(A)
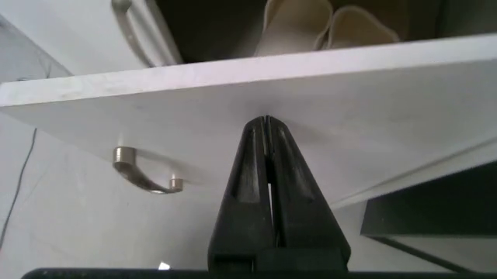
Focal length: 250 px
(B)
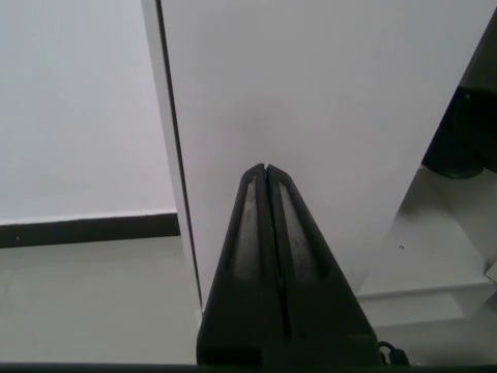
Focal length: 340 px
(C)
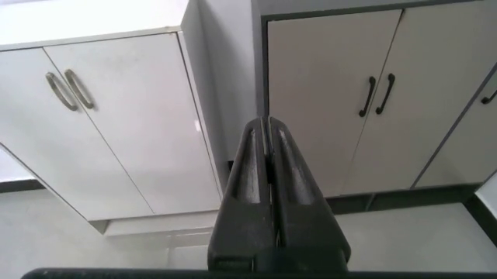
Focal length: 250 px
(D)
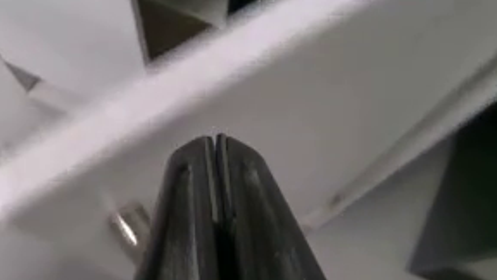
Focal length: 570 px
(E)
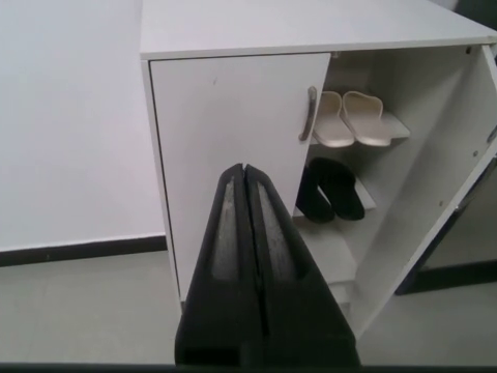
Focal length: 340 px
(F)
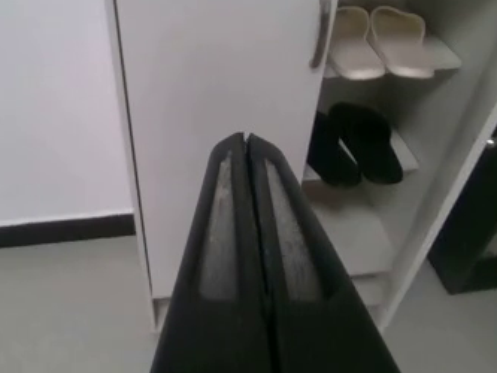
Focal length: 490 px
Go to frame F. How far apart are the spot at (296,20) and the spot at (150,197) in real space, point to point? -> 34.6 cm
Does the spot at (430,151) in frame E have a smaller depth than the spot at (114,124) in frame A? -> no
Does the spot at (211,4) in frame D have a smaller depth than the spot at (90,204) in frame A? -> yes
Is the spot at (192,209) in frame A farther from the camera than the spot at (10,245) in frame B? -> yes
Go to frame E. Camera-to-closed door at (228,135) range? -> 56.8 cm
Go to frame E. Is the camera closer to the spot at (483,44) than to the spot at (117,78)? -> yes
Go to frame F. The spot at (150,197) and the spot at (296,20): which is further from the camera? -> the spot at (150,197)
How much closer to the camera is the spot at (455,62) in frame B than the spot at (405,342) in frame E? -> 80.7 cm
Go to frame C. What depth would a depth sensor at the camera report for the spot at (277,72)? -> 62.2 cm
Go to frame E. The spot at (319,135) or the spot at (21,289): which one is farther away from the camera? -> the spot at (21,289)
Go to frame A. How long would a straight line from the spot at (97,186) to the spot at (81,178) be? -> 8.2 cm
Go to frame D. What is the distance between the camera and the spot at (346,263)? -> 99.9 cm
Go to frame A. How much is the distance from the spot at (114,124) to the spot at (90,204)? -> 101.1 cm
